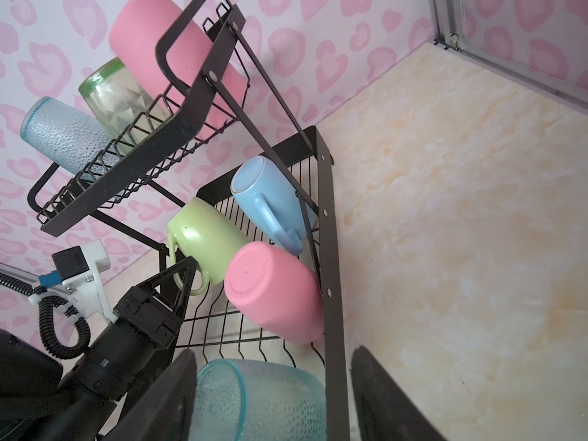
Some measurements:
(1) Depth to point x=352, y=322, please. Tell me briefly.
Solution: Maybe 0.281 m.
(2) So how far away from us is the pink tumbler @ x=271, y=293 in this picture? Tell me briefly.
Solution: Roughly 0.208 m from the viewpoint.
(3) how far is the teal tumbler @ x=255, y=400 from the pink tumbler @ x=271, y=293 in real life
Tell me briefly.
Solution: Somewhere around 0.072 m.
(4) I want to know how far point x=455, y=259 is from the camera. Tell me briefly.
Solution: Maybe 0.263 m.
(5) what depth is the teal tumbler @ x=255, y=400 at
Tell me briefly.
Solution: Roughly 0.158 m.
